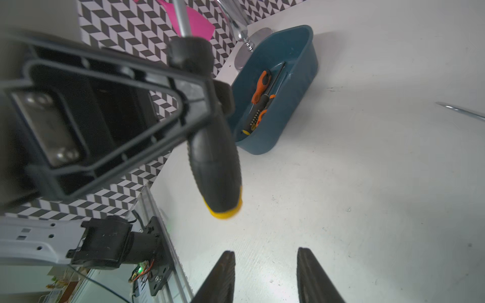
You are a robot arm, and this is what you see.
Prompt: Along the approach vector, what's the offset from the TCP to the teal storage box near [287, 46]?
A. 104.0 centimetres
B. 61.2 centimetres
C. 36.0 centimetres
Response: C.

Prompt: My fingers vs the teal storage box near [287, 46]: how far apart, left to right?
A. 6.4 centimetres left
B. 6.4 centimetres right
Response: B.

